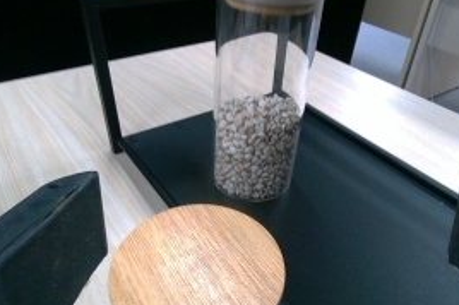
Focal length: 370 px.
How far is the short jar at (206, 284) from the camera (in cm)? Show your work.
Actual size ≈ 8.2 cm
Edge pixels: (108, 284), (285, 284)
Size in the image = 285 − 108 = 177 px
Distance = focal length × actual size ÷ size in the image = 370 × 8.2 ÷ 177 = 17.1 cm
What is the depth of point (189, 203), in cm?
34.4
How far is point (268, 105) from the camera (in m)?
0.291
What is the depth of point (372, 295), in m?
0.278
